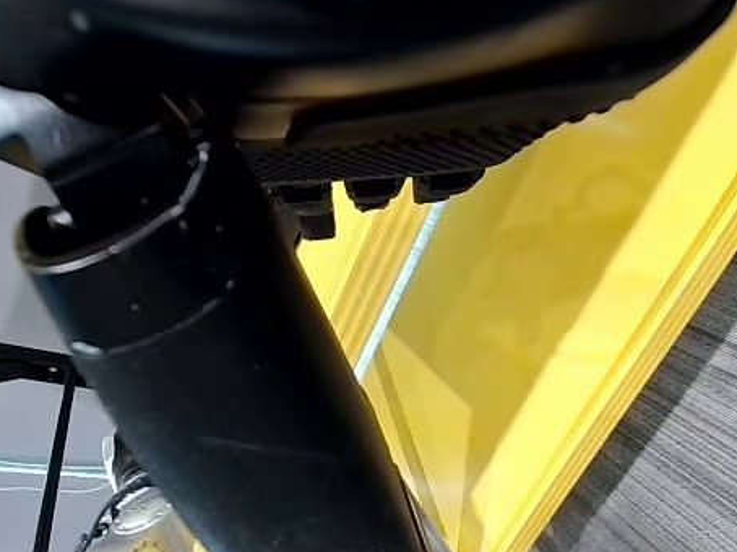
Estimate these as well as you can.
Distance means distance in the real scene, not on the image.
dist point 341,385 to point 380,65 ... 0.044 metres
depth at point 508,276 ... 0.674 metres
depth at point 471,304 ... 0.717 metres
camera distance difference point 531,500 vs point 275,255 ... 0.492 metres
straight-line distance point 275,255 to point 508,276 ... 0.640 metres
point 323,151 camera distance ... 0.074 metres
